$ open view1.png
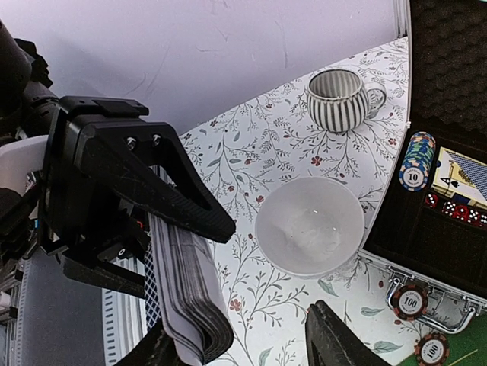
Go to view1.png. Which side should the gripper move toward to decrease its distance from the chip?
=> right
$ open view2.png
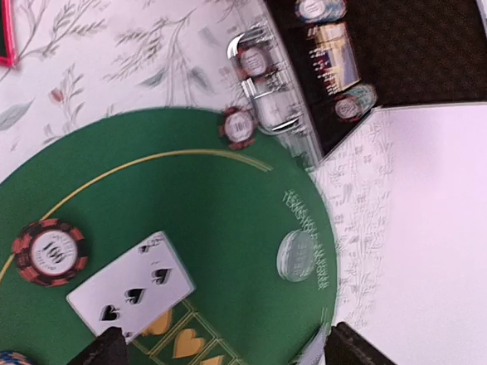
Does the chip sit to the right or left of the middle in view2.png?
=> left
